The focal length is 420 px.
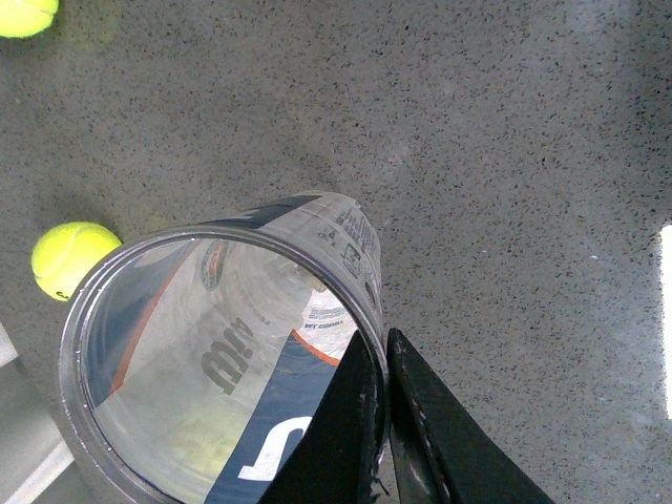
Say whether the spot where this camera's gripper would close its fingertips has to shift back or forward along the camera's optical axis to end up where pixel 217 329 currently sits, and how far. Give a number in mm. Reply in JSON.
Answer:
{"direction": "forward", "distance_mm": 49}

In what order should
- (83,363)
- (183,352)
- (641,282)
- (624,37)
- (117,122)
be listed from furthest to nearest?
(117,122) > (641,282) > (624,37) > (183,352) > (83,363)

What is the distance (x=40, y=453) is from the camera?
1.478 feet

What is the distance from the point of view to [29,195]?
36.8 cm

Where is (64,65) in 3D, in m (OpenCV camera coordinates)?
(-0.209, -0.148, 0.319)

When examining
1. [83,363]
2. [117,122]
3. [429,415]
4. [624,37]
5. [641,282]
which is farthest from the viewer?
[117,122]

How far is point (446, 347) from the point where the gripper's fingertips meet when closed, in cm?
24.7

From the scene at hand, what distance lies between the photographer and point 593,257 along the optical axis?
0.948 ft

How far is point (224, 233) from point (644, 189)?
11.55 inches

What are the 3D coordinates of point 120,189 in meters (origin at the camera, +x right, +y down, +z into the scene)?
(-0.179, -0.057, 0.347)

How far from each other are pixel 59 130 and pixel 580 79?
1.270ft

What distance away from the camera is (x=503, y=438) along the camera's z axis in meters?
0.348

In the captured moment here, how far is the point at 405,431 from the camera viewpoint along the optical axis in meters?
0.073

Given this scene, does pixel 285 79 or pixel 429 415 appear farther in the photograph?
pixel 285 79

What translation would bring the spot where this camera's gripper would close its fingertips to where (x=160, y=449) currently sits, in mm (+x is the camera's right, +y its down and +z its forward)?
(-54, 28, 5)

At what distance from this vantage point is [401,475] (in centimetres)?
7.8

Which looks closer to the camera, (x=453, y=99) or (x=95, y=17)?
(x=453, y=99)

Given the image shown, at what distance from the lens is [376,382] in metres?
0.080

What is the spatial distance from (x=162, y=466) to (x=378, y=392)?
63 mm

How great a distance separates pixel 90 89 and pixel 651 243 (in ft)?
1.384

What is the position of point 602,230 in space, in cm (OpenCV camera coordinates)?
(18.1, -1.9, 28.2)

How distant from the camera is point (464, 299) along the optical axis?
0.316m

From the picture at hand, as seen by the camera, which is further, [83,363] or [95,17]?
[95,17]

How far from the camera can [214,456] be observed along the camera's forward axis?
4.48 inches

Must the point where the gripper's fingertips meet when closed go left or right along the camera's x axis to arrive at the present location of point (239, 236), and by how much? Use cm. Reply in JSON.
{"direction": "left", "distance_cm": 2.8}

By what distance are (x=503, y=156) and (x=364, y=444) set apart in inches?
10.20

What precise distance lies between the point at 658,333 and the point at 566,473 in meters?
0.142
